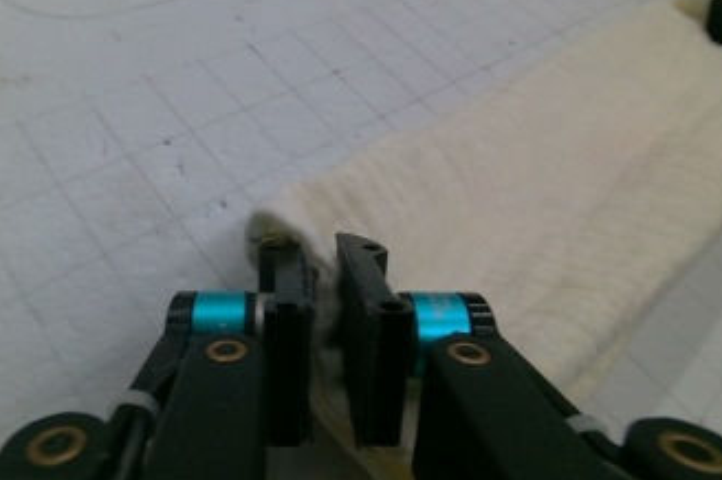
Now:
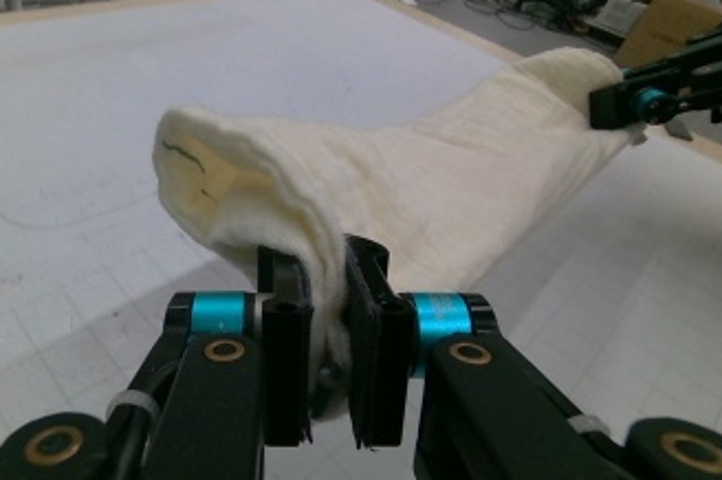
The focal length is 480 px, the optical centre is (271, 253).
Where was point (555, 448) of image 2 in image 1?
on the gripper
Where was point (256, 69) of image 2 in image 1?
out of view
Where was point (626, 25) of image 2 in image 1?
out of view
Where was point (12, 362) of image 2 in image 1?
[20, 194]
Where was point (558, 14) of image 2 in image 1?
out of view
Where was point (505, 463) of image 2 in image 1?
on the gripper
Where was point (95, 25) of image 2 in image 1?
out of view
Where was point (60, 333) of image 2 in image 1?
[89, 160]
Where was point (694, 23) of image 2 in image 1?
out of view
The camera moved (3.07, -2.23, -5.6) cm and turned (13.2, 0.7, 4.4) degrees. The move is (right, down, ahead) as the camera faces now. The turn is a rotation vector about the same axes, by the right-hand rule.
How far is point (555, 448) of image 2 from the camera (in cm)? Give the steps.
Match in image 1: it moves with the camera, so can't triangulate
Depth by eye: about 5.2 cm
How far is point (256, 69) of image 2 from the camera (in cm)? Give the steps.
Match in image 1: out of view, so can't triangulate
Depth by eye: about 37.1 cm
